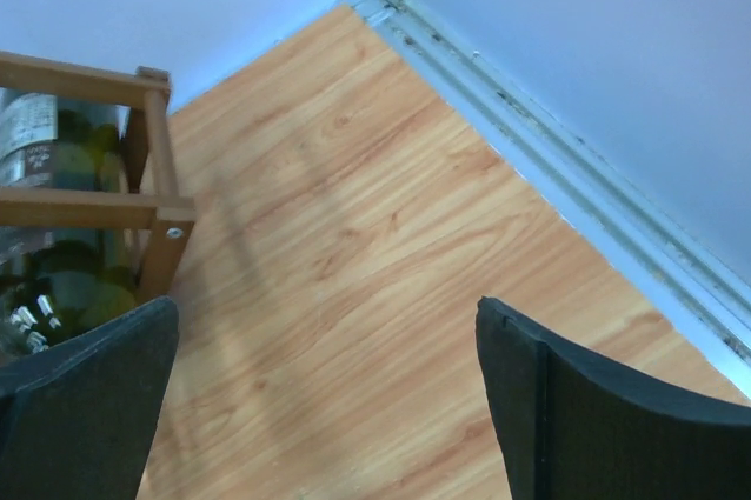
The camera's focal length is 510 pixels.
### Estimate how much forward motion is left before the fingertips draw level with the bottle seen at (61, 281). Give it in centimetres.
~6.7cm

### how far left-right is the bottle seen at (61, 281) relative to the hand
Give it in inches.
left 5.4in

